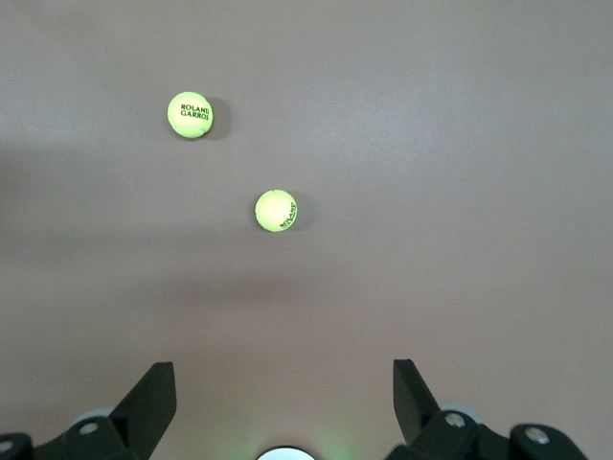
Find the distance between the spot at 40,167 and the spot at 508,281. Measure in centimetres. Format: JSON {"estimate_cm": 83.9}
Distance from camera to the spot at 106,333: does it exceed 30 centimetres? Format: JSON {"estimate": true}
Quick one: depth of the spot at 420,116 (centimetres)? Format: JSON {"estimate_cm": 61.1}
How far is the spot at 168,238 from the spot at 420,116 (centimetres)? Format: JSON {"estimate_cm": 47.8}
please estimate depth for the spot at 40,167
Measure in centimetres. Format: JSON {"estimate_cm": 63.0}
